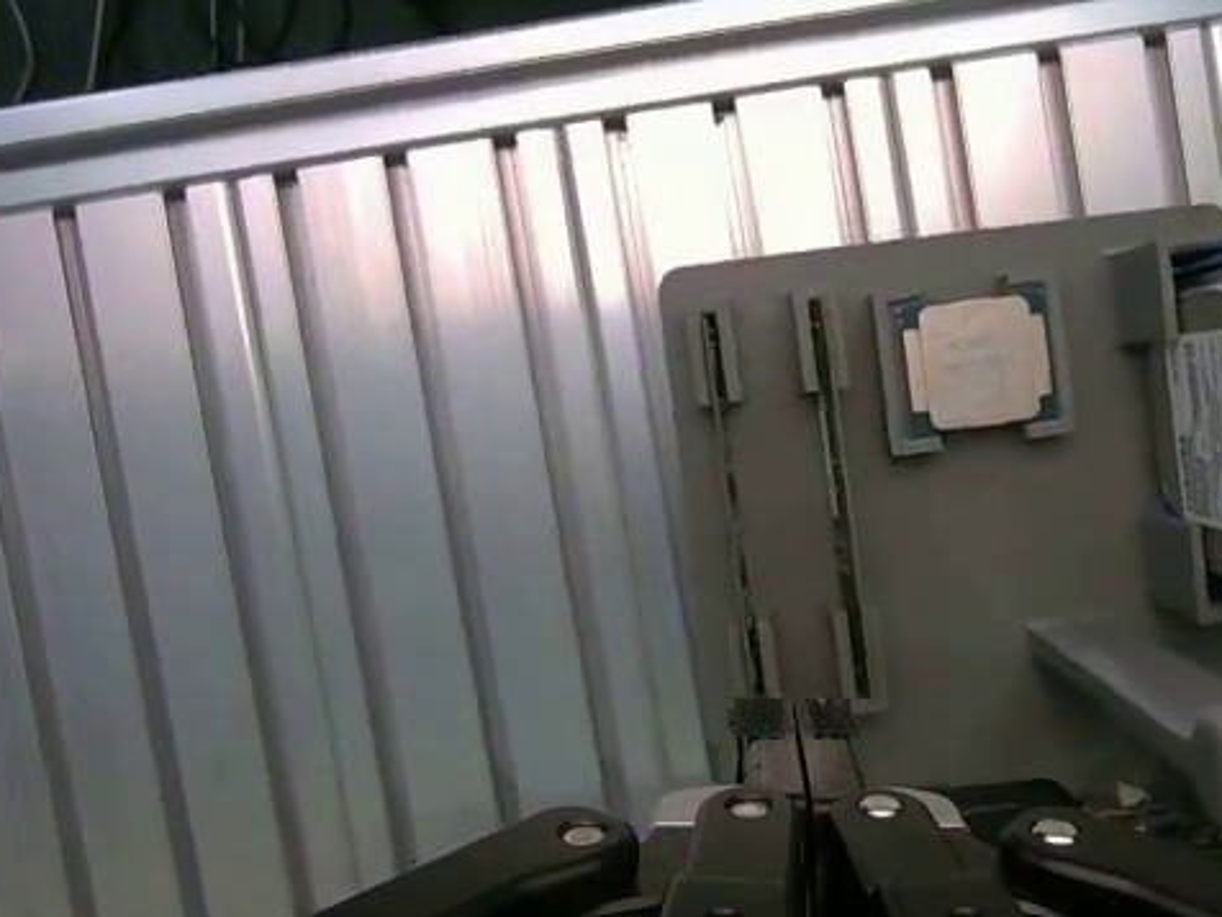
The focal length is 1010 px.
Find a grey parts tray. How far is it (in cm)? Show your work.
Position in the image: (879, 553)
Opposite edges: (684, 547), (1157, 496)
Size in pixels = √((1157 - 684)² + (547 - 496)²) = 476 px
Actual size ≈ 17.1 cm
Distance from the camera = focal length × actual size / size in pixels = 1010 × 17.1 / 476 = 36.3 cm
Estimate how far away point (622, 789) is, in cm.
36.7
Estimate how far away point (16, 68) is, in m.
1.189
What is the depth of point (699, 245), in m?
0.365
